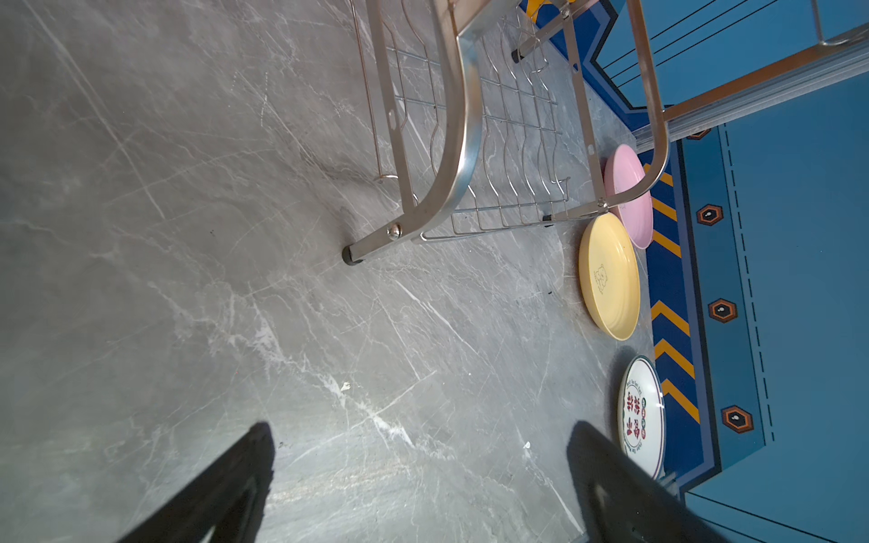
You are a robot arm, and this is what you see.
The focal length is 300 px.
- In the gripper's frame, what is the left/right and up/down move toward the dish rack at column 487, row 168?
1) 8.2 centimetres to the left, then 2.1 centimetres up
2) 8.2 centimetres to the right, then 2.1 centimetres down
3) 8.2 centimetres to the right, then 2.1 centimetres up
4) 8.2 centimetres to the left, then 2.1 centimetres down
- 3)
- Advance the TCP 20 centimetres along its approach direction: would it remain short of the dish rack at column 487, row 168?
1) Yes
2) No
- 1)
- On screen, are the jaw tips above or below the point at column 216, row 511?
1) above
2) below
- 1)
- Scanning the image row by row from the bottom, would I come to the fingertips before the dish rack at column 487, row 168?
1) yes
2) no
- 1)
